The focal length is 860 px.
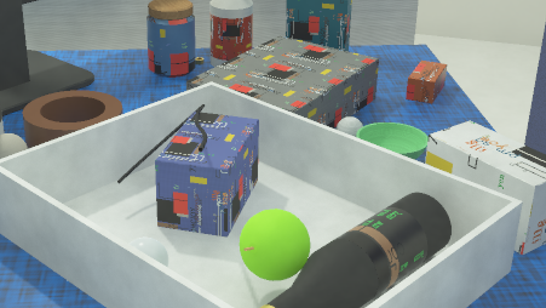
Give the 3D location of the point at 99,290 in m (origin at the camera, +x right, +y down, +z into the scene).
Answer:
(-0.150, 0.118, 0.738)

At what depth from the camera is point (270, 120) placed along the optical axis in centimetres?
95.5

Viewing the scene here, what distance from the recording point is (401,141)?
102.8 cm

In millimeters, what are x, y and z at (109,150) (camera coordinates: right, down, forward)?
(-176, -3, 916)

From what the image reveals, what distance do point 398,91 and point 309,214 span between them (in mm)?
370

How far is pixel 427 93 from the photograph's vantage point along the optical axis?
1.16 m

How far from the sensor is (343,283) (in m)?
0.70

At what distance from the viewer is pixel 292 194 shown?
36.27 inches

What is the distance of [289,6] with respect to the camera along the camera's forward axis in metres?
1.25

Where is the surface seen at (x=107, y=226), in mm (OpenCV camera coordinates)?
(-166, 72, 853)

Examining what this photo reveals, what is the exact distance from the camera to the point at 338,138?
894 mm

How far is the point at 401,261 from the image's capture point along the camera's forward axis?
745 mm

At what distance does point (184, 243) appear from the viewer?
0.83 m
